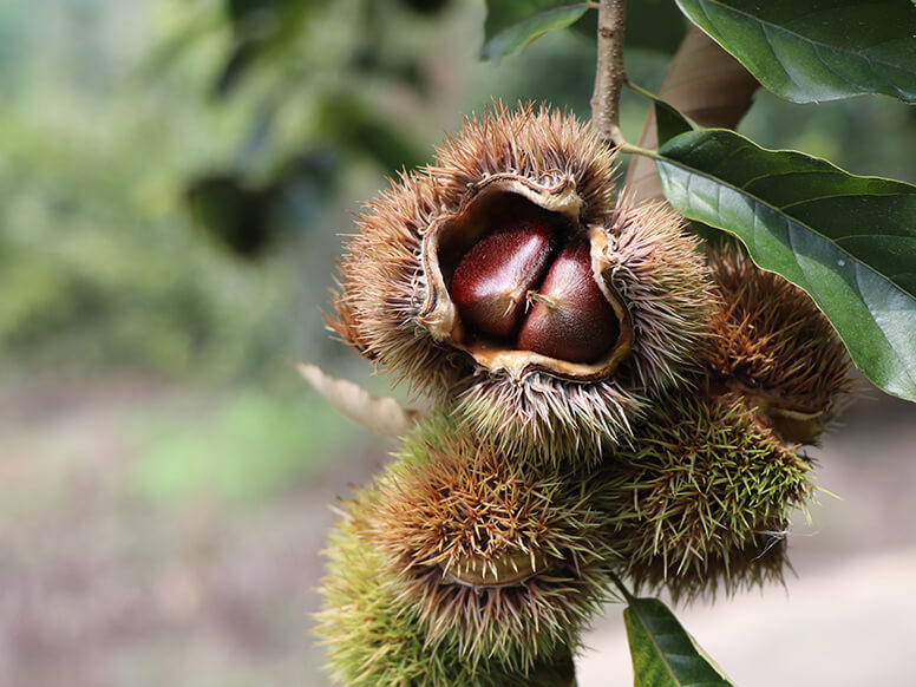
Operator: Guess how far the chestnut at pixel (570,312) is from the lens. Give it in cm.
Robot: Approx. 23.9 centimeters.
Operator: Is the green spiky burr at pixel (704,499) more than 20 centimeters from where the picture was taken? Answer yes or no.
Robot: Yes.
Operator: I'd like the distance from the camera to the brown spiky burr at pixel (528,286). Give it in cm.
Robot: Approx. 24.4 centimeters.
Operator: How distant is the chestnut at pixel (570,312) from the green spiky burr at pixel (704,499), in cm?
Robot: Approx. 5.2 centimeters.
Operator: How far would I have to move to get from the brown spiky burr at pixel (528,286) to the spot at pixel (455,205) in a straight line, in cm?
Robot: Approx. 2.5 centimeters.
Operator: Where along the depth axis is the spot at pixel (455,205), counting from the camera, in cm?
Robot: Approx. 25.0 centimeters.
